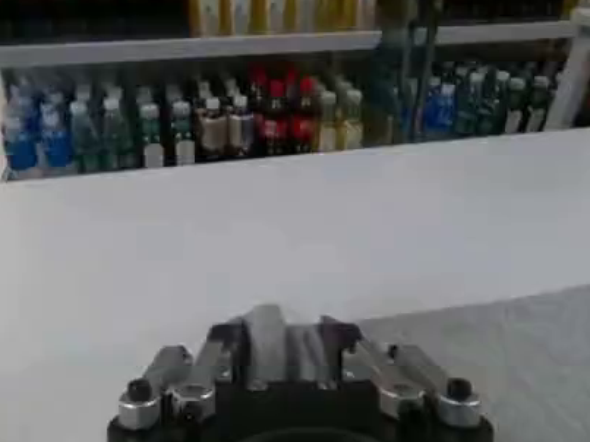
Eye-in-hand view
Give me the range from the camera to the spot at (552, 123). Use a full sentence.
Seen from the camera, the spot at (552, 123) lies at a depth of 48.2 in.
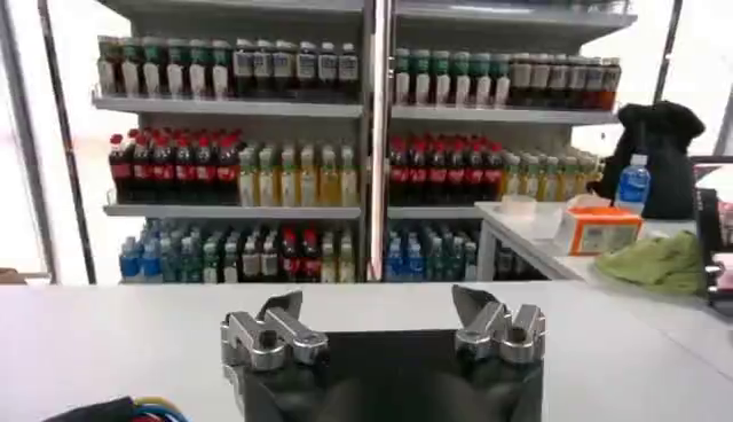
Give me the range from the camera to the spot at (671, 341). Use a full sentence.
Seen from the camera, the spot at (671, 341) lies at a depth of 20.4 in.
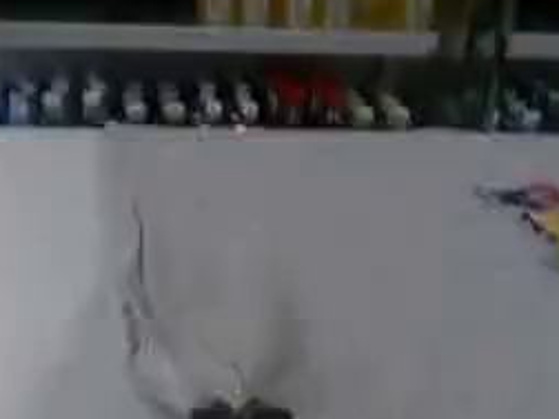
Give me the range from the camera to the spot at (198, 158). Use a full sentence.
Seen from the camera, the spot at (198, 158) lies at a depth of 21.4 in.
